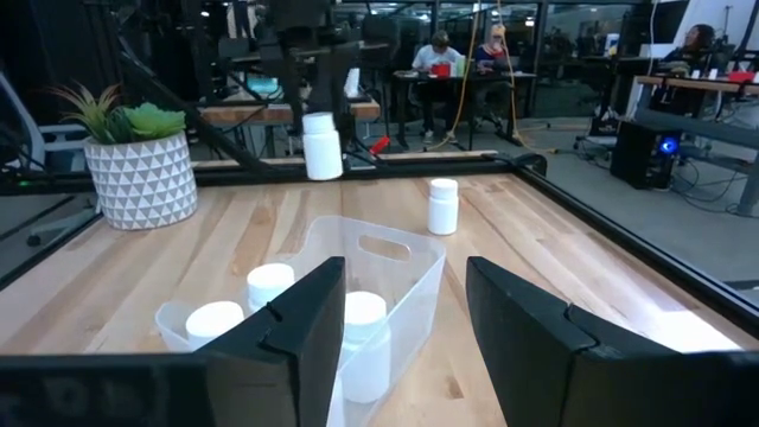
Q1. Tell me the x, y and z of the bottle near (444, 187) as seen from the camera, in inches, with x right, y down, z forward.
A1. (3.4, -1.4, 20.0)

